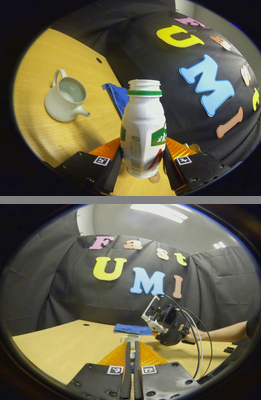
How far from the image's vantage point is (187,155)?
58 mm

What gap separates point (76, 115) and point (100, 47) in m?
0.708

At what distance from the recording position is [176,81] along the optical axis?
16.19 inches

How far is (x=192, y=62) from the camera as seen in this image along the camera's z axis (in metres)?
0.372

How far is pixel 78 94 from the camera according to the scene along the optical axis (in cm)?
14.0

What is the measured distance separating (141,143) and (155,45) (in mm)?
606

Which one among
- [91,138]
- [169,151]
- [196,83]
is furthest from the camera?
[196,83]

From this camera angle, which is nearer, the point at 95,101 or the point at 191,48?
the point at 95,101

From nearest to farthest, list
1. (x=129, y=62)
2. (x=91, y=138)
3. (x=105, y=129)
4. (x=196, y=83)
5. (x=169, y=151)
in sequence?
1. (x=169, y=151)
2. (x=91, y=138)
3. (x=105, y=129)
4. (x=196, y=83)
5. (x=129, y=62)

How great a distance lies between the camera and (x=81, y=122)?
194 mm

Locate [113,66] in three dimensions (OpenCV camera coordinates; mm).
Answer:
(-132, -259, 589)

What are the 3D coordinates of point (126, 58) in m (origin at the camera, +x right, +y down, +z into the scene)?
(-0.037, -0.308, 0.542)

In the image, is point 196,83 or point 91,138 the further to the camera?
point 196,83

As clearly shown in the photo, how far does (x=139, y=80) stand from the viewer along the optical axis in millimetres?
80

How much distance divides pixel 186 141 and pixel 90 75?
68.2 cm

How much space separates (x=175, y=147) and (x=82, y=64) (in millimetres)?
486

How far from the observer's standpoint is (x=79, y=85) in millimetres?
134

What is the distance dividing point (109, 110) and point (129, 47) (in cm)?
51.9

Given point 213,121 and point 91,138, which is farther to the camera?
point 213,121

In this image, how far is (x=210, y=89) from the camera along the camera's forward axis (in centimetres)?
33.1

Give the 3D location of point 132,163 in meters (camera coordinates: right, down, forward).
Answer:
(-0.002, 0.097, 0.082)

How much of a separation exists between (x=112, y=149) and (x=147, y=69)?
489 mm

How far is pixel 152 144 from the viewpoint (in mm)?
72
